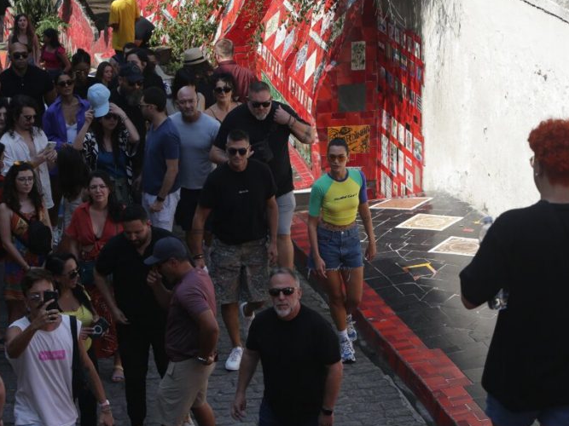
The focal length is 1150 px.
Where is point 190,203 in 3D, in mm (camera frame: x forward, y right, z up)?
(9398, -762, 80)

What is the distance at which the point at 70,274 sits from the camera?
7.06m

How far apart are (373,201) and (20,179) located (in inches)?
179

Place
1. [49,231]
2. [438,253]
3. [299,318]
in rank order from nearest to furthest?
1. [299,318]
2. [49,231]
3. [438,253]

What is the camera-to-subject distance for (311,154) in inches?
525

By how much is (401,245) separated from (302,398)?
4.62m

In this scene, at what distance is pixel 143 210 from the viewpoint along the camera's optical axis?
22.8ft

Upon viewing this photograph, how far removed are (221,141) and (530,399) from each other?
4.92 meters

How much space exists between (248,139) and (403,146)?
182 inches

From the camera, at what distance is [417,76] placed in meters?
12.1

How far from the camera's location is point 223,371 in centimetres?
854

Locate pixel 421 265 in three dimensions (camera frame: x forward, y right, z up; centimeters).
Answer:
(992, 119, -45)

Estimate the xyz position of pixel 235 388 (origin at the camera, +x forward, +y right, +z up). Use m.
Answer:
(8.27, -0.35, -1.25)

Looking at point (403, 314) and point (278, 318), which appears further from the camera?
point (403, 314)

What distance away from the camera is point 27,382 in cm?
607

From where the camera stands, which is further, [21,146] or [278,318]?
[21,146]

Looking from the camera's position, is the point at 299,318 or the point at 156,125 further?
the point at 156,125

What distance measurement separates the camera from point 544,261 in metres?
4.30

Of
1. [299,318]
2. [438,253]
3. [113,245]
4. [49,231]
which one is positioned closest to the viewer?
[299,318]

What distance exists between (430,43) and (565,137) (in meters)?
7.56

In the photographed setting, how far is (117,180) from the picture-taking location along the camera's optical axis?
992 centimetres

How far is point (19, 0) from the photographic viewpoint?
23529 mm

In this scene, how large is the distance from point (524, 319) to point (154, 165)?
5.30 meters
